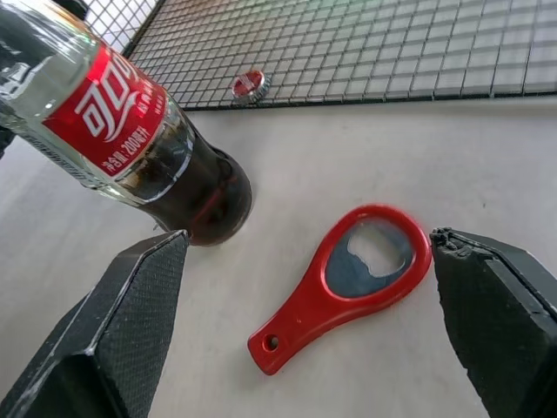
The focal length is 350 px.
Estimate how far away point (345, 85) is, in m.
0.20
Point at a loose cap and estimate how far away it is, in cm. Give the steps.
Location: (250, 84)
Edges: (233, 95), (266, 80)
Size in the image = sqrt((266 - 233)^2 + (95 - 80)^2) = 36 px
True size: about 2.6 cm
Depth = focal length * true size / size in the image = 350 * 2.6 / 36 = 25.3 cm
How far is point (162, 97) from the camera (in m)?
0.15
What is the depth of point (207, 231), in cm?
19.0
